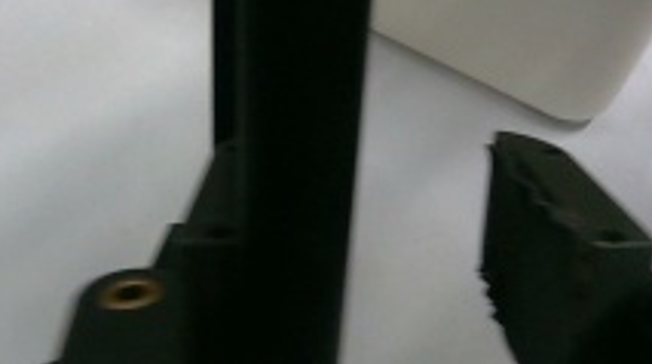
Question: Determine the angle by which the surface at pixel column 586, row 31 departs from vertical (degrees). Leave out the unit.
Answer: 3

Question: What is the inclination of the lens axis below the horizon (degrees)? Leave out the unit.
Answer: 48

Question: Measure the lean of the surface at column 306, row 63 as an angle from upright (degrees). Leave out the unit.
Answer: 22

